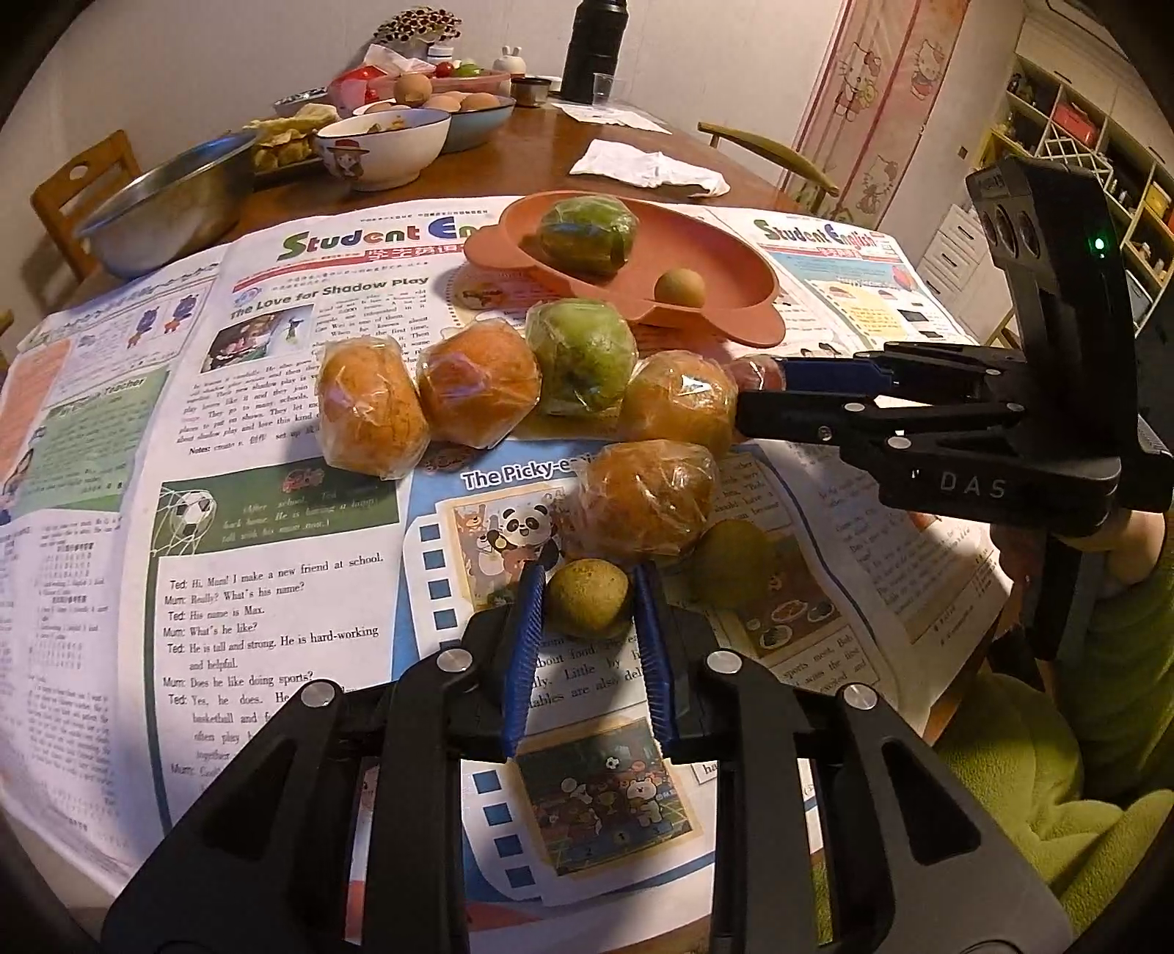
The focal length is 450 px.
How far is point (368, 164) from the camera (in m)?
0.25
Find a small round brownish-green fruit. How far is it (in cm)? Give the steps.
Location: (588, 604)
Edges: (587, 558), (587, 640)
Size in pixels = 640 - 558 = 82 px
Actual size ~ 2.2 cm
Distance = focal length * actual size / size in pixels = 450 * 2.2 / 82 = 12.1 cm
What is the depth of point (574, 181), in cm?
34.3
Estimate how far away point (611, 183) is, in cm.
35.3
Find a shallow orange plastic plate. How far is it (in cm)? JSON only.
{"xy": [670, 240], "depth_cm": 26.3}
